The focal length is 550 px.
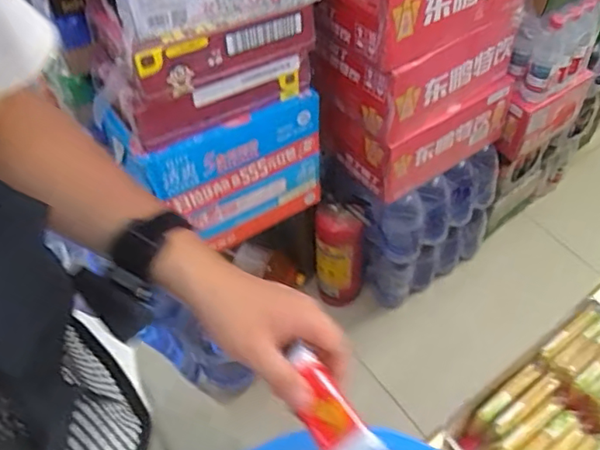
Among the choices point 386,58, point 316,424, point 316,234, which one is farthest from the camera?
point 316,234

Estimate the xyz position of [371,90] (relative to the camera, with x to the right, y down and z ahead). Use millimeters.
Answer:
(146, -270, 1051)

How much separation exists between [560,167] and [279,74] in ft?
3.824

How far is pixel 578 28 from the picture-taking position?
113.9cm

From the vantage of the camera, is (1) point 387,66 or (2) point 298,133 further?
(2) point 298,133

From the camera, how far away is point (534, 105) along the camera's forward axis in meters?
1.262

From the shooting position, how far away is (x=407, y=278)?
152.9 cm

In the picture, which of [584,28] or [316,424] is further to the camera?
[584,28]

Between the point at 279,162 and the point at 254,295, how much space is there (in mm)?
688

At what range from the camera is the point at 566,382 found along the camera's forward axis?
656 mm

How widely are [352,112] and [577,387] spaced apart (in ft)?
2.312

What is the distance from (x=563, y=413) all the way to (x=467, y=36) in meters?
0.729

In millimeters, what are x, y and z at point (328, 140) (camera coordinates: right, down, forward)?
(78, -216, 1352)

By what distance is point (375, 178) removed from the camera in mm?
1235

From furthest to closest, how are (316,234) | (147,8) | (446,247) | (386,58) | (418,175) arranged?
(446,247)
(316,234)
(418,175)
(386,58)
(147,8)

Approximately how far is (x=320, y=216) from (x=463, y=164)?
396 millimetres

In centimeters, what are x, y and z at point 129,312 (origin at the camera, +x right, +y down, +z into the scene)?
(-12.7, 6.4, 44.1)

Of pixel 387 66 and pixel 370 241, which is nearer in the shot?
pixel 387 66

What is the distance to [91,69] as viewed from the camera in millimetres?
963

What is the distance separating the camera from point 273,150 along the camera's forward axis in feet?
3.492

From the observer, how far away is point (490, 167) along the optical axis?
1404 millimetres

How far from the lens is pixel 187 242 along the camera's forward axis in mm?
434

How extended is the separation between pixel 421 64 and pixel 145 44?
1.664 ft
